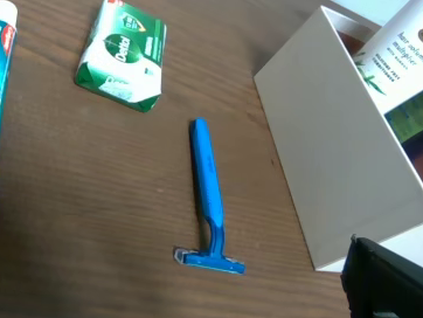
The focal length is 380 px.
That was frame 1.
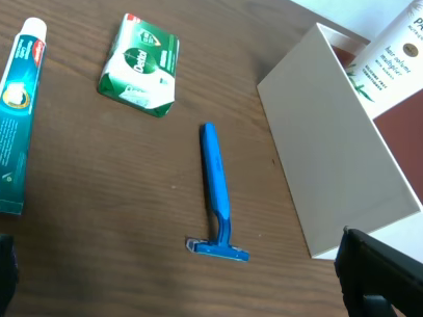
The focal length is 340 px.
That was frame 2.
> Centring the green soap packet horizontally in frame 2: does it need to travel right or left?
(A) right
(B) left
A
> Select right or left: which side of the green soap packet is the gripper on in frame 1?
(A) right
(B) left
A
